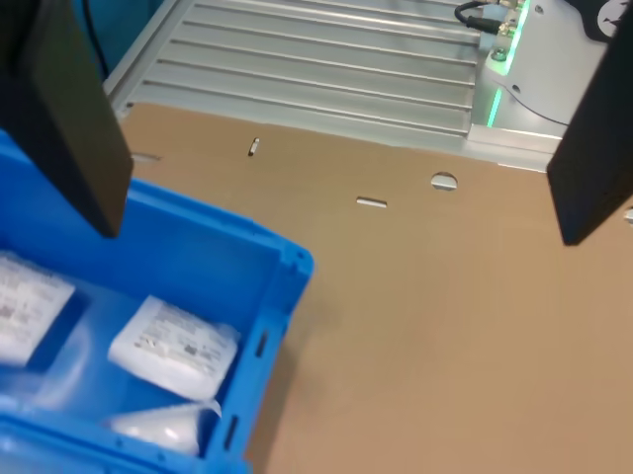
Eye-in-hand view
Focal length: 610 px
How wide is the white packet at (x=172, y=350), so I know how far to open the claw (centimetres)? Use a full sentence.

The white packet at (x=172, y=350) has a width of 7.2 cm.

